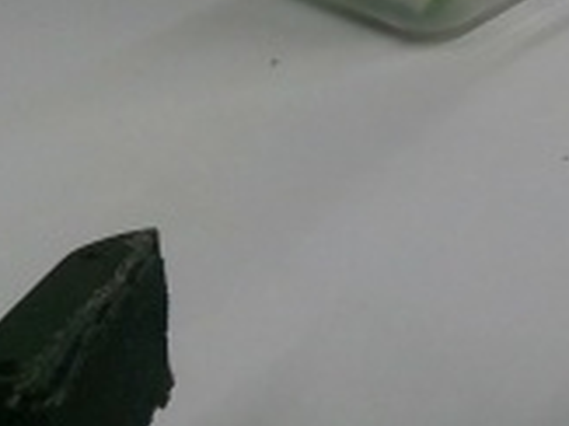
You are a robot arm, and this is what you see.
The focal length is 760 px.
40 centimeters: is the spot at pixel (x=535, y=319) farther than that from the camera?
No

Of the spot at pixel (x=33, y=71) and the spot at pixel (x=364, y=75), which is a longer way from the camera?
spot at pixel (x=33, y=71)

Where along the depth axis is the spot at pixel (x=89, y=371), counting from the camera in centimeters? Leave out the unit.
7.6

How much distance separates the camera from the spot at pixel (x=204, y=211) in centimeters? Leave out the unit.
23.7

